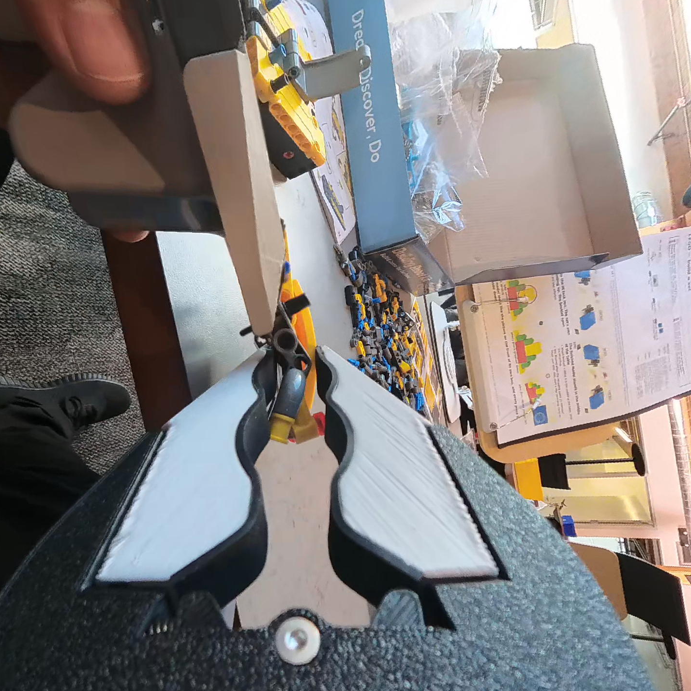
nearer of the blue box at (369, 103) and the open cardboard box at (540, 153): blue box
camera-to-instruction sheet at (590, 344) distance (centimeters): 68.8
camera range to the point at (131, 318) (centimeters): 16.3
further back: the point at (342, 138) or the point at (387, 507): point at (342, 138)
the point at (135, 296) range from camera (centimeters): 16.1
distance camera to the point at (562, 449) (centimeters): 68.4
